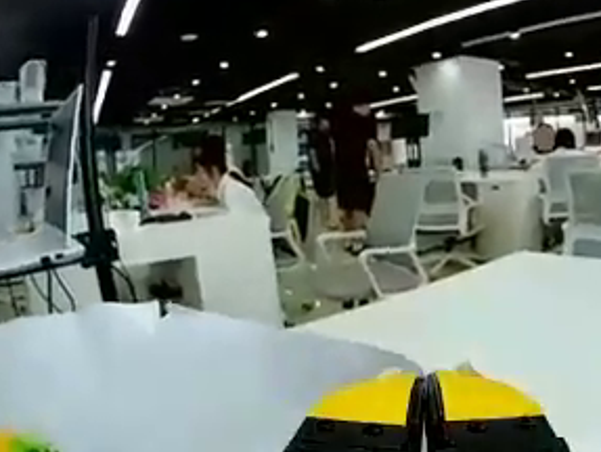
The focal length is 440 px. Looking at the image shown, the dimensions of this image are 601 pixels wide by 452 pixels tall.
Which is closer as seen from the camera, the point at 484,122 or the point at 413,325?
the point at 413,325

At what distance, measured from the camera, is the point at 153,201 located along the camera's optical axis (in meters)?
2.842

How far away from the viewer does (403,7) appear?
14.361 feet

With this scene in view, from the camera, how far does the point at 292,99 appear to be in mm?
5215

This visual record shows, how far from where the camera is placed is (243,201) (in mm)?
2629

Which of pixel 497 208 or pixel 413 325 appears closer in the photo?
pixel 413 325

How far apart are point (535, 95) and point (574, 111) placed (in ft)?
1.772

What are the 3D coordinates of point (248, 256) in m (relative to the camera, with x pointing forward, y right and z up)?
(2.161, -0.261, -0.150)

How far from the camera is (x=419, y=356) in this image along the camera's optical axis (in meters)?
0.520

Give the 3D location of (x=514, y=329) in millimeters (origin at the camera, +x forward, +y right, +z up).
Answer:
(546, 286, -151)

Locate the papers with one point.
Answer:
(151, 421)

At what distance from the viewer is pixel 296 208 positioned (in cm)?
285.1

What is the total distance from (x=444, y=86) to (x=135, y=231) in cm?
383.8

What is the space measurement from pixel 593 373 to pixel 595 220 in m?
1.822

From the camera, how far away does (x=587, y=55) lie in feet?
13.097

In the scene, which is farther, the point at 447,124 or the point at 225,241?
the point at 447,124

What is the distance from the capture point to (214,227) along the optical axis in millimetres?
2084

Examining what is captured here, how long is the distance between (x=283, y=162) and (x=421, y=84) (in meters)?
1.845
